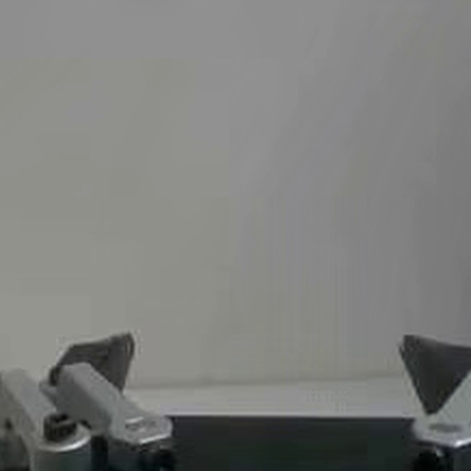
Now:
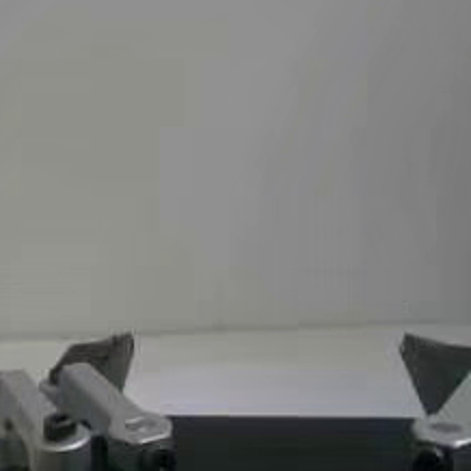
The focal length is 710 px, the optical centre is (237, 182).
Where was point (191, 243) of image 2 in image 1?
[176, 295]
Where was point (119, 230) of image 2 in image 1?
[106, 282]
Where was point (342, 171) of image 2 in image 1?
[326, 225]
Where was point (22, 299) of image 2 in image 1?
[8, 351]
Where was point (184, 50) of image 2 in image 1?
[171, 106]
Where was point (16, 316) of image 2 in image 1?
[1, 368]
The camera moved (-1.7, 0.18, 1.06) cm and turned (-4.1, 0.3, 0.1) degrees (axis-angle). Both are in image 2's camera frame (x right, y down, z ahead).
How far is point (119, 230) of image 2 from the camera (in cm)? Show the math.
Match in image 1: (106, 282)
Lens distortion: small
Without the rotation = (106, 282) rotated by (4.1, -0.3, -0.1) degrees = (103, 231)
Disparity in x = 103 - 119 = -16 px
Pixels from centre = 103 - 237 = -134 px
Depth = (focal length * move right - pixels from centre * move ahead) / disparity = (710 * (-1.7) - (-134) * 1.06) / (-16) = (-1207 - (-142.04)) / (-16) = -1064.96 / (-16) = 66.6 cm
